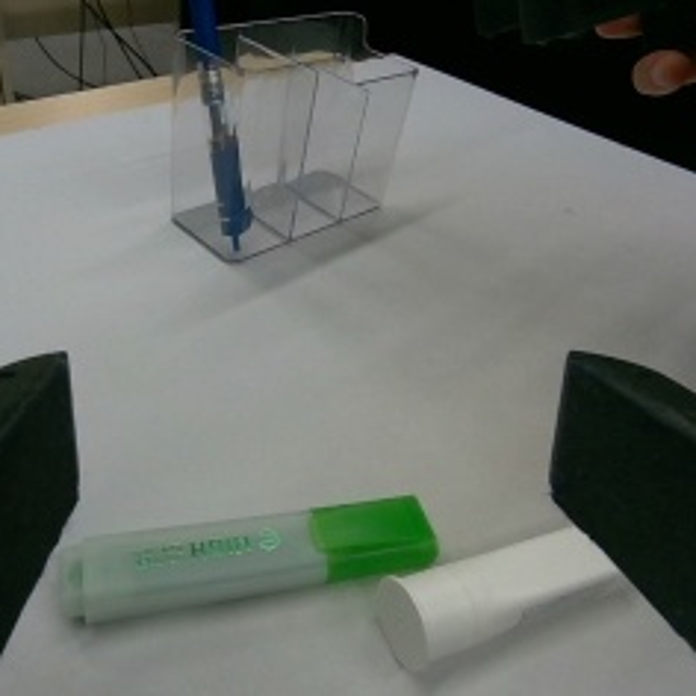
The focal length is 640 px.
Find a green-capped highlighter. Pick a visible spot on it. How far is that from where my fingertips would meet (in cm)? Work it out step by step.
Where the fingertips would meet: pixel (319, 384), depth ≈ 11.4 cm
Green-capped highlighter: pixel (157, 570), depth ≈ 19.1 cm
Forward = object depth − fingertip depth = 19.1 − 11.4 = 7.7 cm
Right of the fingertips ≈ -4.2 cm
Down from the fingertips ≈ 6.1 cm
Total distance = √(forward² + right² + down²) = √(7.7² + (-4.2)² + 6.1²) = 10.7 cm
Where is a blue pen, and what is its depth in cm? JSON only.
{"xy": [225, 143], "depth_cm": 30.6}
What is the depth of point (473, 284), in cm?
35.4
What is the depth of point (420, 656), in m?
0.181
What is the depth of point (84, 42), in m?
1.857
